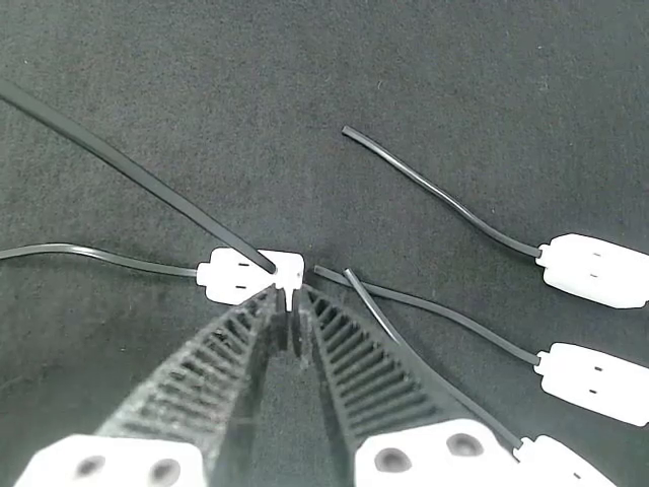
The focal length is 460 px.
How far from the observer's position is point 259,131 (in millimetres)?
274

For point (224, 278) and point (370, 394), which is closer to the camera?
point (370, 394)

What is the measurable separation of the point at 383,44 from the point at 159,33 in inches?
5.43

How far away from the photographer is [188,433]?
84 mm

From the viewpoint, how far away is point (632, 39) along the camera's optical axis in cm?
28.9

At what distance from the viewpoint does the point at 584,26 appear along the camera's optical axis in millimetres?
290

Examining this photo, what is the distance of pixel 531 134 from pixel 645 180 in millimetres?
71

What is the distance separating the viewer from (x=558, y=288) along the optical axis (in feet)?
0.85

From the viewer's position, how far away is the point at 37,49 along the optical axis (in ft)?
0.92

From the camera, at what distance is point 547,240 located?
0.26 metres

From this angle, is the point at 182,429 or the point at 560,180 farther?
the point at 560,180

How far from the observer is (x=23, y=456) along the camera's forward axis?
0.24 metres

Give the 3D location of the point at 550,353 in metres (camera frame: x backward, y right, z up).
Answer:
(-0.243, 0.122, -0.061)

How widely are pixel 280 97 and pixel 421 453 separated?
9.35 inches

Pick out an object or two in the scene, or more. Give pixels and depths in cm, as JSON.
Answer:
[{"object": "outlet socket", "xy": [242, 277], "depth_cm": 23.9}]

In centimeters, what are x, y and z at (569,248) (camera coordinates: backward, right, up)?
(-24.8, 13.4, -0.6)

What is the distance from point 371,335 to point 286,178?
17.2cm

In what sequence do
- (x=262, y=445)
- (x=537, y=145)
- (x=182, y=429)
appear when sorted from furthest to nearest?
1. (x=537, y=145)
2. (x=262, y=445)
3. (x=182, y=429)
